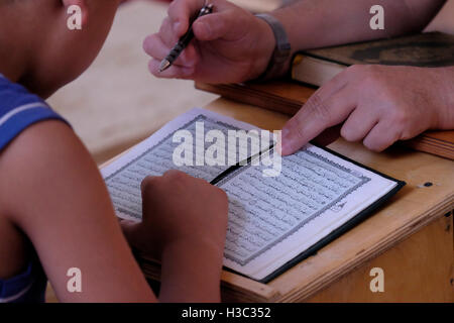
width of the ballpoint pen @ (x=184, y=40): 11 millimeters.
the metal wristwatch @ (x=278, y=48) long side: 67 millimeters.
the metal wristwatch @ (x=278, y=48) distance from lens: 1228 millimeters.
